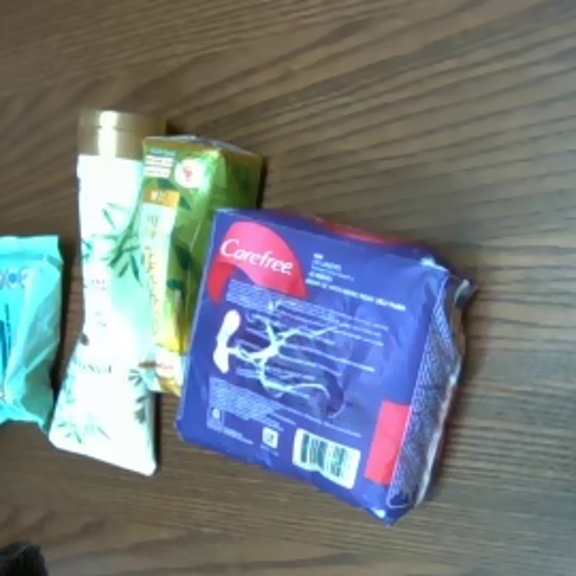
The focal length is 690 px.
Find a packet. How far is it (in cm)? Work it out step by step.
Pixel: (11, 263)
Opposite edges: (12, 237), (19, 418)
Size in the image = sqrt((19 - 12)^2 + (418 - 237)^2) = 181 px
Real size: about 11.8 cm
Depth = focal length * real size / size in the image = 690 * 11.8 / 181 = 45.0 cm
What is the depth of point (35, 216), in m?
0.465
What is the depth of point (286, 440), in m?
0.319
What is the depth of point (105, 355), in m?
0.396
